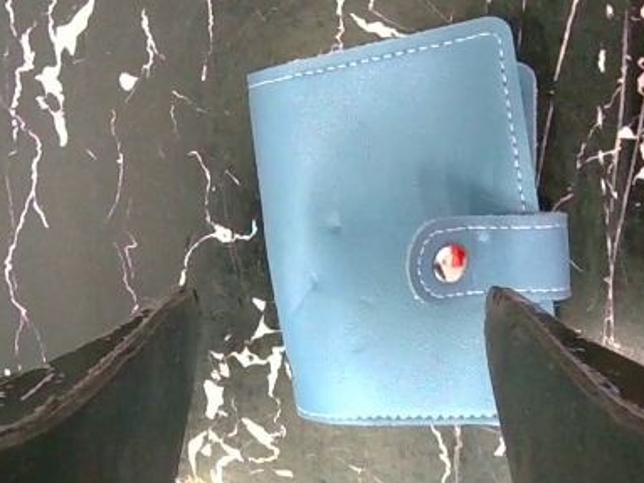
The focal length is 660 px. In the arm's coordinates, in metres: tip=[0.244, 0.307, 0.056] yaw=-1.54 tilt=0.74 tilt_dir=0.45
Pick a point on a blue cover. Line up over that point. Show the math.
Blue cover: pixel (395, 147)
Going straight down, the gripper lands at: (383, 273)
Offset right in the picture ≈ 0.003 m
Offset up in the picture ≈ 0.034 m
Picture right, in the arm's axes = (cos(yaw), sin(yaw)) = (cos(-1.54), sin(-1.54)) = (0.031, -1.000)
Picture up, in the arm's axes = (-sin(yaw), cos(yaw)) = (1.000, 0.031)
Move = offset right · picture right + offset up · picture up = 0.003 · (0.031, -1.000) + 0.034 · (1.000, 0.031) = (0.034, -0.002) m
Target = tip + move = (0.244, 0.307) + (0.034, -0.002) = (0.278, 0.305) m
Distance to move = √(0.034² + (-0.002)²) = 0.034 m
Lined up before moving (within 0.02 m)? 0.034 ≥ 0.02, so no
